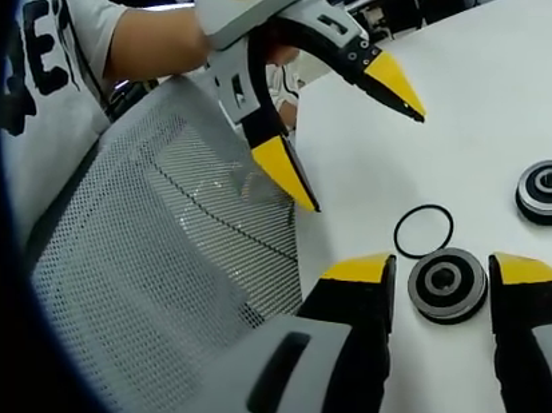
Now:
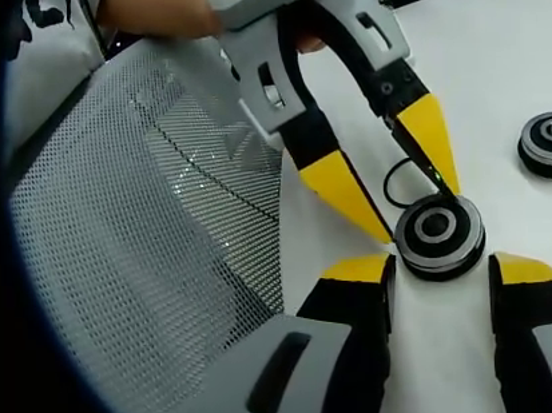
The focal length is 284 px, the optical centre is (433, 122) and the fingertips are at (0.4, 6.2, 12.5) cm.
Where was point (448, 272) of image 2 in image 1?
[455, 318]
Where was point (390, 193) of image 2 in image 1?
[400, 243]
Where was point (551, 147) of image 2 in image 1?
[546, 199]
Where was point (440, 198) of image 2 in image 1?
[447, 254]
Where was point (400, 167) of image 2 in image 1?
[407, 218]
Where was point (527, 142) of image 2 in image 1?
[523, 195]
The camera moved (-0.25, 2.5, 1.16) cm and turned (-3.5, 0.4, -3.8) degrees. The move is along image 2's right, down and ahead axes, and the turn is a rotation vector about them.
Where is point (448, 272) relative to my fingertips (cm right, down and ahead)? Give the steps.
Same point in image 1: (455, 318)
Lens distortion: too large to triangulate
Depth by eye ≈ 11.1 cm
Right of the camera ≈ 0.7 cm
Down from the camera ≈ 6.5 cm
Offset = (right, down, depth) − fingertips = (0.7, 6.5, 11.1) − (0.4, 6.2, 12.5) = (0.3, 0.3, -1.4) cm
Between the fingers? yes
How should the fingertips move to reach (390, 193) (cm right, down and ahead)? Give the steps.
Same point in image 1: (400, 243)
Lens distortion: too large to triangulate
Depth by eye ≈ 17.0 cm
Right of the camera = (x − centre x) × depth / focal length = (390 − 433) × 17.0 / 284 = -2.6 cm
Down from the camera = (y − centre y) × depth / focal length = (193 − 122) × 17.0 / 284 = 4.2 cm
Offset = (right, down, depth) − fingertips = (-2.6, 4.2, 17.0) − (0.4, 6.2, 12.5) = (-3.0, -2.0, 4.5) cm
Between the fingers? no
